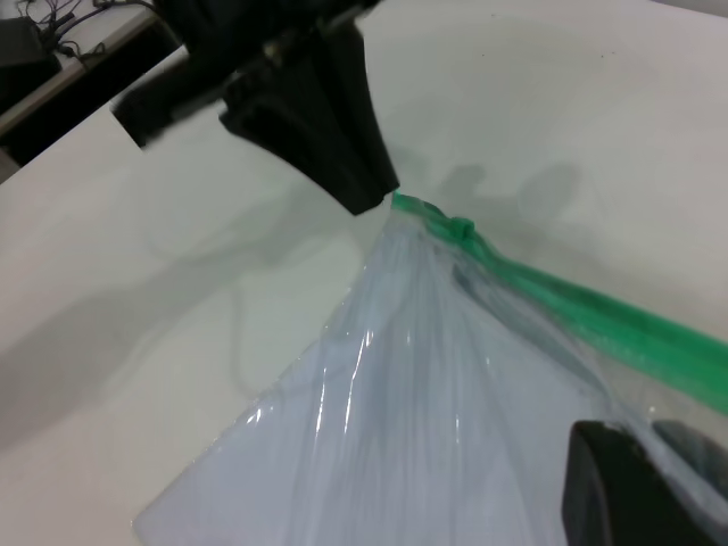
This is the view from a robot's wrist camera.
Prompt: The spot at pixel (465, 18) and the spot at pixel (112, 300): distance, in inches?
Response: ~13.8 in.

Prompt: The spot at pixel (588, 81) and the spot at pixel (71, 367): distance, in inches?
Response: ~15.6 in.

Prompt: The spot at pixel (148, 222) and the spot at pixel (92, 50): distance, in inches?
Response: ~11.2 in.

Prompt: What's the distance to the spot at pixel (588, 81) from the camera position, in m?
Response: ~0.441 m.

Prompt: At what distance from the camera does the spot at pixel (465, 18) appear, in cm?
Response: ~55.3 cm.

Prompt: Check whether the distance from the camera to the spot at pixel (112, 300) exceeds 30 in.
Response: Nope.

